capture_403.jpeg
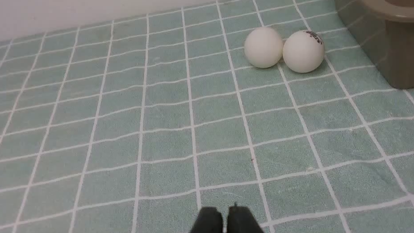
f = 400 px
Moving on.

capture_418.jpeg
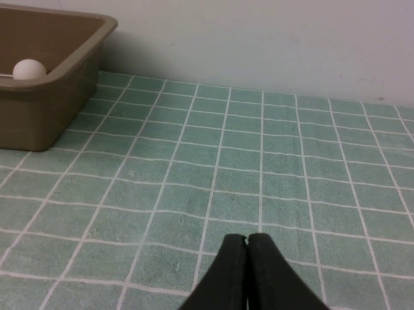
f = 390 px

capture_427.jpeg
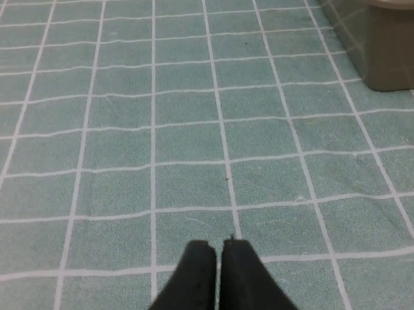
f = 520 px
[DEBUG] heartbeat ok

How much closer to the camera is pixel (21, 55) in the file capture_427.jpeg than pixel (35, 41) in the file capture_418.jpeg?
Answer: 2.8 inches
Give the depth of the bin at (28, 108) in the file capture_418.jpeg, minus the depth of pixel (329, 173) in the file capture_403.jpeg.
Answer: 3.1 inches
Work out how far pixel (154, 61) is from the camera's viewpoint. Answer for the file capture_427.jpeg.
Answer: About 16.6 inches
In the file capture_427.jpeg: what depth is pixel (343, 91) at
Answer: About 15.3 inches
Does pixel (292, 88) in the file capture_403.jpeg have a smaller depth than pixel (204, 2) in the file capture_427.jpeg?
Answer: Yes
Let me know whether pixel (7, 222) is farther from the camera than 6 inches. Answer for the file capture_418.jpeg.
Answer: Yes
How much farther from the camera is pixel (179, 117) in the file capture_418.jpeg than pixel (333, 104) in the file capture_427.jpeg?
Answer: 4.3 inches
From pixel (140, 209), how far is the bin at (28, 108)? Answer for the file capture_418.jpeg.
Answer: About 5.6 inches
